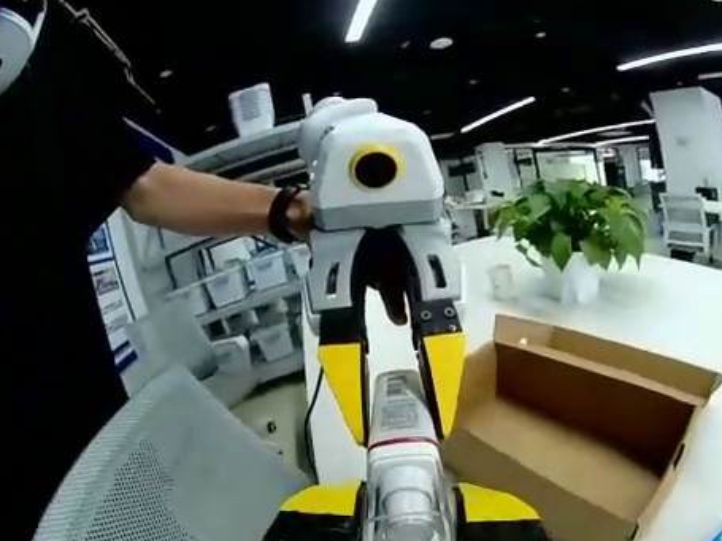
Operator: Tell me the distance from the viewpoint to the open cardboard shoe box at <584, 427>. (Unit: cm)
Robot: Roughly 29.7 centimeters from the viewpoint.
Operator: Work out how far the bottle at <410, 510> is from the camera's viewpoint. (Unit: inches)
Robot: About 3.0 inches.
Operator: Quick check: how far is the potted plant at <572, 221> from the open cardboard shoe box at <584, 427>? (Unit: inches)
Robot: About 18.0 inches, straight-line.
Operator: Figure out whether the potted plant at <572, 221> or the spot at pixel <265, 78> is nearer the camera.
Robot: That would be the potted plant at <572, 221>.
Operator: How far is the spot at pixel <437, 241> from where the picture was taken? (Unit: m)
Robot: Estimated at 0.196 meters.
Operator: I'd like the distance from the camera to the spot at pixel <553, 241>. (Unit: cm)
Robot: 59.0 centimeters, roughly.
